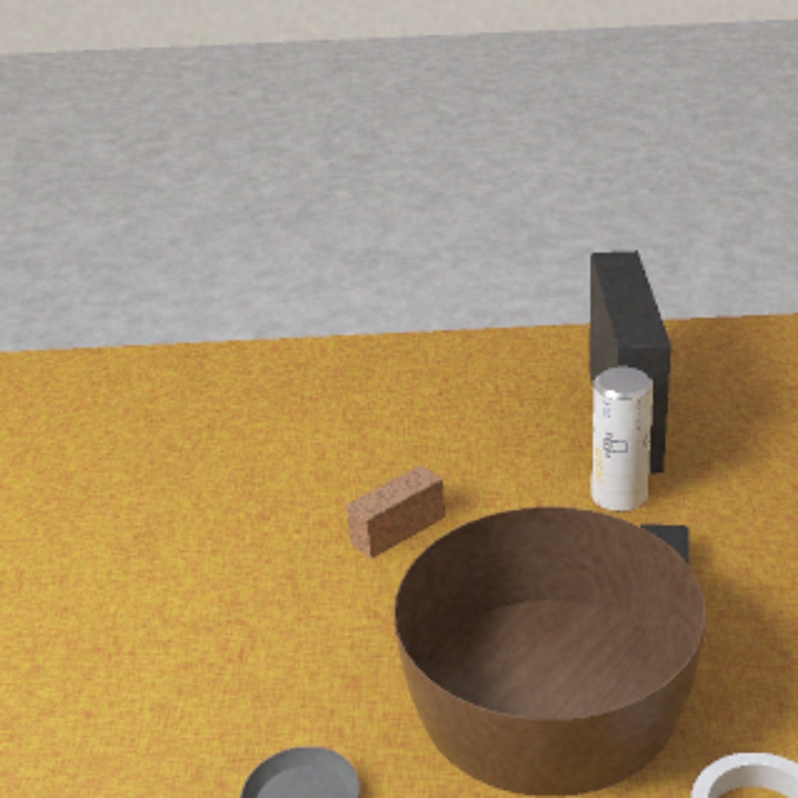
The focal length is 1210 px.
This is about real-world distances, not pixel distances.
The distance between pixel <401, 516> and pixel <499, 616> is 5.5 in.
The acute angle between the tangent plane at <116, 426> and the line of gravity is 90°.
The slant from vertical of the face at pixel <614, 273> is 89°.
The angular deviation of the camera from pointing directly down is 57°.
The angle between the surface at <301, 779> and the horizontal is 1°.
